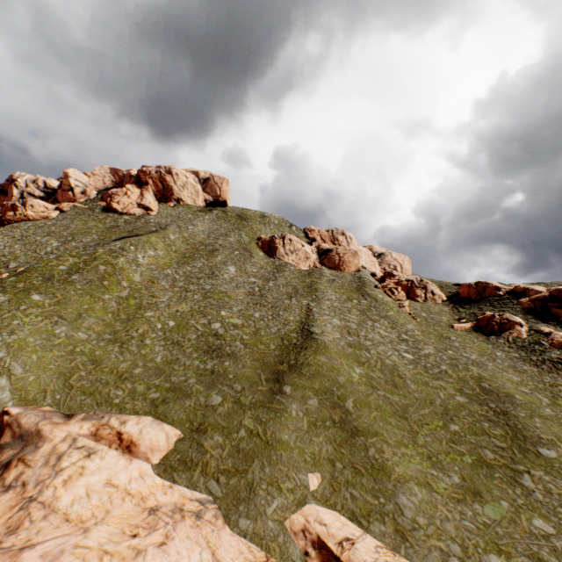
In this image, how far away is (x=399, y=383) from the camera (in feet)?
97.8

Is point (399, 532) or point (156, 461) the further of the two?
point (156, 461)

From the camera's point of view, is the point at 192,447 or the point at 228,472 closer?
the point at 228,472

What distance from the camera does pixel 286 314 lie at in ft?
135

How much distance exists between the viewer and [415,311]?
1969 inches

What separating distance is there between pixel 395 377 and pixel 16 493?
30.6 metres

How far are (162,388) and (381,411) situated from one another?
20177mm

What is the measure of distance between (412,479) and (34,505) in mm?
21789

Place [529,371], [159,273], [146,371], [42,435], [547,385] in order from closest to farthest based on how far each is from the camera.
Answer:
1. [42,435]
2. [146,371]
3. [547,385]
4. [529,371]
5. [159,273]

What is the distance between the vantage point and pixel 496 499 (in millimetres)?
18375

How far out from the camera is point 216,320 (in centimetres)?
3803

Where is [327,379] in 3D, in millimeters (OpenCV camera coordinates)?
(4573, 9800, 27875)

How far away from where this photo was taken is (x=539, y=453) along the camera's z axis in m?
21.7

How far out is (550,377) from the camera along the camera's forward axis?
106ft

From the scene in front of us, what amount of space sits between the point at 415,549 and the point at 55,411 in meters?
24.6

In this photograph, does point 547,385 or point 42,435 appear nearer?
point 42,435

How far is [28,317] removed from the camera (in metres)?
28.5

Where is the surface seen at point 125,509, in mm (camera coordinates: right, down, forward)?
(-7922, 11626, 14281)

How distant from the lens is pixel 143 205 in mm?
72062

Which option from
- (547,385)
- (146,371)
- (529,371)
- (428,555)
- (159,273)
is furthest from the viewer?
(159,273)

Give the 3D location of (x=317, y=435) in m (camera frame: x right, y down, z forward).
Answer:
(2.89, 12.20, 22.25)

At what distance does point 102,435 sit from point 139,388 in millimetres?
7130

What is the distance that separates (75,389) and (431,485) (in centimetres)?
2895
